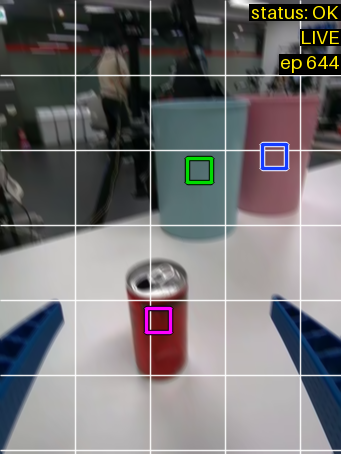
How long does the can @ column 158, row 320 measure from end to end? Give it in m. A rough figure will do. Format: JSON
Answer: {"value_m": 0.11}
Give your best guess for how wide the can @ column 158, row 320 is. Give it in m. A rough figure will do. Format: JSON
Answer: {"value_m": 0.05}
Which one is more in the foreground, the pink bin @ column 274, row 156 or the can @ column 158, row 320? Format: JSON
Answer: {"value": "can"}
